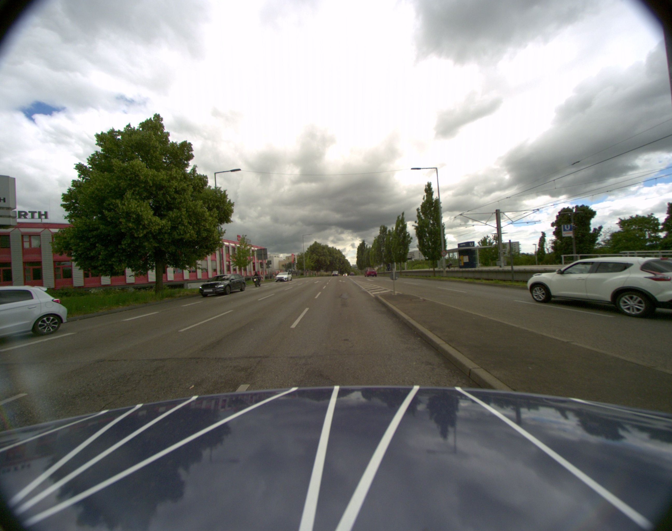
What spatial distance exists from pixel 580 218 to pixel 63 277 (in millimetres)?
72430

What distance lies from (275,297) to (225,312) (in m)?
4.74

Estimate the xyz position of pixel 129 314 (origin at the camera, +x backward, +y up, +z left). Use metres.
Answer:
(-10.78, -2.10, 9.49)

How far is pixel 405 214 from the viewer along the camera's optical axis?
3700 cm

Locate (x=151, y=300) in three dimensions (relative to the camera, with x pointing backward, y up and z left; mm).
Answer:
(-13746, -1877, 10834)

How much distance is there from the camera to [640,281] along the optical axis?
587 centimetres

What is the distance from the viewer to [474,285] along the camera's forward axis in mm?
16403

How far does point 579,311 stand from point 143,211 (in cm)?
1900

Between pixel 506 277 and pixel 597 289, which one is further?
pixel 506 277

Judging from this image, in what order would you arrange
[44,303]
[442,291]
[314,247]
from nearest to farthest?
[44,303], [442,291], [314,247]

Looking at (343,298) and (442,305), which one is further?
(343,298)

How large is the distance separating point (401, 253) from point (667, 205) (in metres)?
32.6

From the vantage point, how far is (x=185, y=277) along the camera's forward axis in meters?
34.4

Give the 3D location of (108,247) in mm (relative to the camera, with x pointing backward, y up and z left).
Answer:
(-13247, 1134, 12840)

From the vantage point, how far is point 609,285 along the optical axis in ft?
21.2

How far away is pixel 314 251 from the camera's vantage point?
7784cm

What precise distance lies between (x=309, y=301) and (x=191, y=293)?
36.5 ft

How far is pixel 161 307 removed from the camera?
1269cm

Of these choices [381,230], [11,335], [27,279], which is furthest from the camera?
[381,230]

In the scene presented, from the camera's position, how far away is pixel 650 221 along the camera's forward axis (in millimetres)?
52924

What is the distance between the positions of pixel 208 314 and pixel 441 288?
1329 centimetres

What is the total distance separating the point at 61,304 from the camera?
705cm
